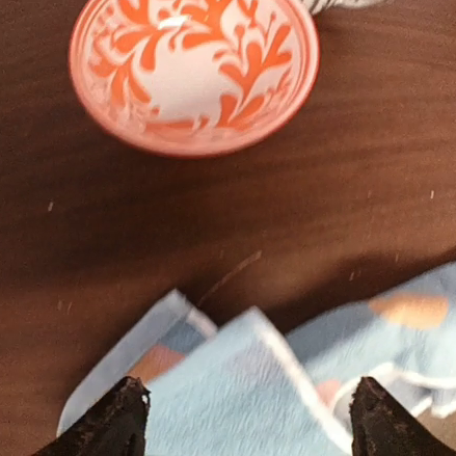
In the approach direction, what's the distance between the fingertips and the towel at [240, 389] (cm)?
4.3

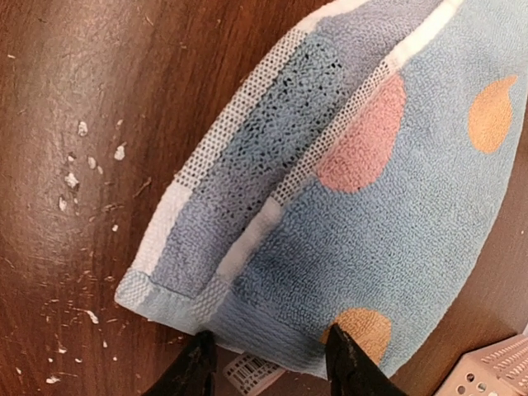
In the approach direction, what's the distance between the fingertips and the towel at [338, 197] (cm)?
1.8

